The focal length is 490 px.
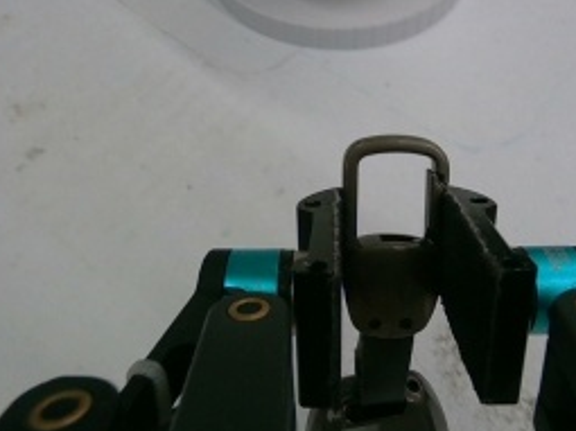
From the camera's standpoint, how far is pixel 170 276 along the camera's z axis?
0.22m

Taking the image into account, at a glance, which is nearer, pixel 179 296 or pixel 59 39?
pixel 179 296

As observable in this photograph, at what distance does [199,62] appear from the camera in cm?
28.3

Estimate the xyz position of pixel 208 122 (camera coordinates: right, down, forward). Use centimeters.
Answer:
(-4.0, -4.8, 26.2)

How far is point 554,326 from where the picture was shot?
0.216ft

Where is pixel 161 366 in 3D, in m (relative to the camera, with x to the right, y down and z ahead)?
(-0.017, 0.021, 0.069)

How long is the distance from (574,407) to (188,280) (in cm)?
18.0

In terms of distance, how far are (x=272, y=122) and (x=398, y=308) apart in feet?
0.58

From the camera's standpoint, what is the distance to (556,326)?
0.212 feet

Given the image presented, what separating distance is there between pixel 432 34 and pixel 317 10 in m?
0.07

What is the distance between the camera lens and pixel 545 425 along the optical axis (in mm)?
68

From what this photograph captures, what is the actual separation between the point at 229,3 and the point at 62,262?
17.3 cm

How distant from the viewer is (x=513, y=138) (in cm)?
24.3

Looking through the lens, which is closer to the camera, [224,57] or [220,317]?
[220,317]

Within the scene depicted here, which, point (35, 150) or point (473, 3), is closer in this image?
point (35, 150)

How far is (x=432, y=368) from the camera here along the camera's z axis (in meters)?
0.20

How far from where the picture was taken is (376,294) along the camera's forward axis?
0.10 metres

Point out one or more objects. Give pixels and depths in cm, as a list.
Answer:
- small metal clasp [389,280]: 9.9 cm
